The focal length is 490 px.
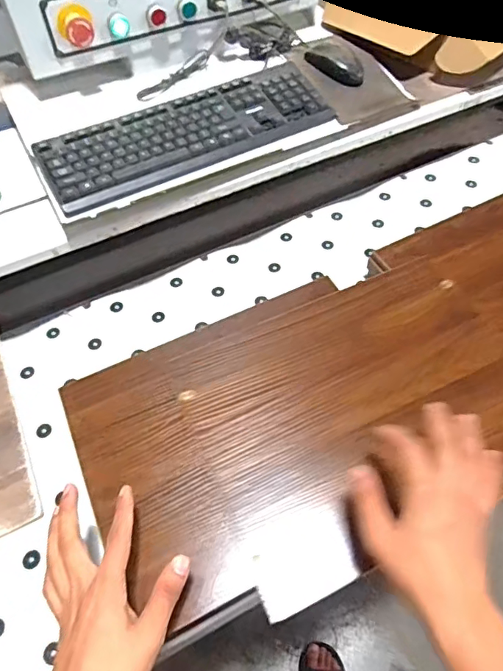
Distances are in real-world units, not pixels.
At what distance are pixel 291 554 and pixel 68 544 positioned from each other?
0.21 metres

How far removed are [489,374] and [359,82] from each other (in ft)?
1.70

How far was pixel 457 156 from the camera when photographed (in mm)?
894

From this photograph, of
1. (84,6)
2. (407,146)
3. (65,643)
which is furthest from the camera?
(407,146)

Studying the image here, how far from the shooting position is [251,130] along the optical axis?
712mm

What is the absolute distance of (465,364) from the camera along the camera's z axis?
0.57 meters

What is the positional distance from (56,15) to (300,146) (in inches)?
14.52

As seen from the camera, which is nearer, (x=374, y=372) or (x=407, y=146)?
(x=374, y=372)

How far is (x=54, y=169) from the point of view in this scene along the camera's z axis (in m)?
0.65

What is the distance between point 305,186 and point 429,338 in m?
0.75

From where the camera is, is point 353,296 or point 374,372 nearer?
point 374,372

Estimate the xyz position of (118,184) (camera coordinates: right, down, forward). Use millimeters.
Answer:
(-180, -205, 661)

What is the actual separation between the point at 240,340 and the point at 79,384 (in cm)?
20.4

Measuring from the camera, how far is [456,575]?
358mm

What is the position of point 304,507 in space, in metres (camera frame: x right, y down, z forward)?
(0.054, 0.174, 0.492)

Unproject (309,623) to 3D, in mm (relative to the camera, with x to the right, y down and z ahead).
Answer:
(161, 791, 1335)

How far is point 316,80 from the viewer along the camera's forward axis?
0.80 metres

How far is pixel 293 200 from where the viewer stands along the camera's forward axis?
4.011 feet

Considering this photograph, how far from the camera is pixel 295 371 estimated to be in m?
0.57

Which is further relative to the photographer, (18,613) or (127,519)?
(18,613)

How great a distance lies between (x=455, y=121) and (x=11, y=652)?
1.44m

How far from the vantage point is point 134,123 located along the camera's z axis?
0.69 metres

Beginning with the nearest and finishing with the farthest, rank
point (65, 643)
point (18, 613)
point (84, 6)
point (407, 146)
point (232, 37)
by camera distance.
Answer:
point (65, 643) < point (18, 613) < point (84, 6) < point (232, 37) < point (407, 146)
